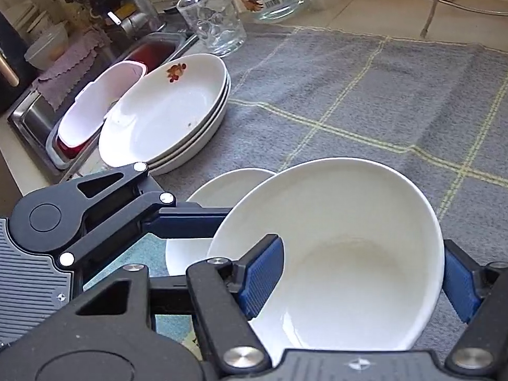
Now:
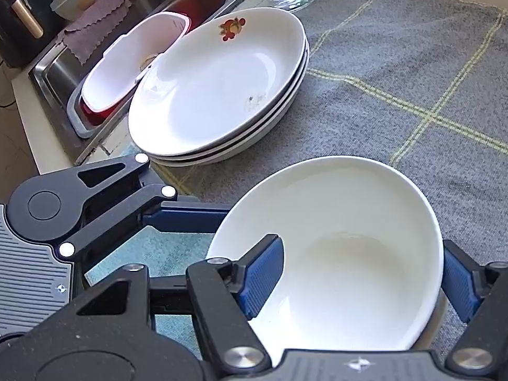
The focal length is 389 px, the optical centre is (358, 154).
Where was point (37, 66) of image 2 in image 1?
[15, 112]
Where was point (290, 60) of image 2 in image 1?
[215, 94]
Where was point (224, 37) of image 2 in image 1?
[170, 79]
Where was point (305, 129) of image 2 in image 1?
[228, 143]
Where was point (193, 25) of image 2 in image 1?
[148, 70]
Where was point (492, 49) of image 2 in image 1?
[371, 69]
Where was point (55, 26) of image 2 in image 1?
[29, 75]
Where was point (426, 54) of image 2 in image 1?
[319, 79]
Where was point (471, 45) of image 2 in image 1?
[356, 68]
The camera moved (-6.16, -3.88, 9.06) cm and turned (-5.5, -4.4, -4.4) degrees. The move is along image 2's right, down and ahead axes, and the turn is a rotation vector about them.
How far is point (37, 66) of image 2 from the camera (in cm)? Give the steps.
Same point in image 1: (15, 112)
Lens distortion: too large to triangulate
Estimated depth ≈ 72.0 cm
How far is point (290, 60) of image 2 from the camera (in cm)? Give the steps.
Same point in image 1: (215, 94)
Lens distortion: too large to triangulate
Estimated depth ≈ 33.1 cm
